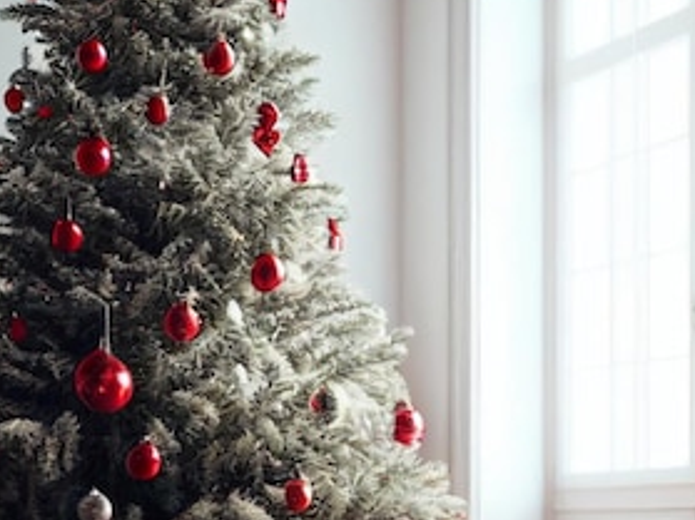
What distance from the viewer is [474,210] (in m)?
6.59

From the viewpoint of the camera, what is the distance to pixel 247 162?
14.9 feet

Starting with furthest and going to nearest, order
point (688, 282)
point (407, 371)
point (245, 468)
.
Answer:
1. point (407, 371)
2. point (688, 282)
3. point (245, 468)

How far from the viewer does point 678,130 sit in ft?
19.5

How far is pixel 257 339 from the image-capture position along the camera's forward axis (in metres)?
4.41

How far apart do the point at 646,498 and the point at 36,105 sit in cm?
248

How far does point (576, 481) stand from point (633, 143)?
3.98ft

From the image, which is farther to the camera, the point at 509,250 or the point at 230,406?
the point at 509,250

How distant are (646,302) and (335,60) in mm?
1723

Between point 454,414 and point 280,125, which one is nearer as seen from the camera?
point 280,125

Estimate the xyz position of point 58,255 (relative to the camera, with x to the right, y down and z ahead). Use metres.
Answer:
(-0.68, -0.01, 4.38)

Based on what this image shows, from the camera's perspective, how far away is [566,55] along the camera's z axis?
667 cm

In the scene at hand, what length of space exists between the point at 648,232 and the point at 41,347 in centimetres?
245

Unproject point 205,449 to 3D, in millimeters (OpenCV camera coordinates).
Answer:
(-330, 442, 4294)

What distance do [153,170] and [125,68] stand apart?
308 millimetres

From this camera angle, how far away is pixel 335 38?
7091mm

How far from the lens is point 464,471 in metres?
6.51

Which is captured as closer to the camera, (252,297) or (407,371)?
(252,297)

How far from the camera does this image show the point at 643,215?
6.10 m

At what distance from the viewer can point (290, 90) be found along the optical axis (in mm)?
4710

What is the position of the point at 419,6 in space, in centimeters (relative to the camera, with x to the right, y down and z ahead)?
(28, -98, 705)

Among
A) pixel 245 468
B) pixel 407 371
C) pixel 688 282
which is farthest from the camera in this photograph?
pixel 407 371

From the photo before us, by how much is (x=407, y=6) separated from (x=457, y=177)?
851 mm
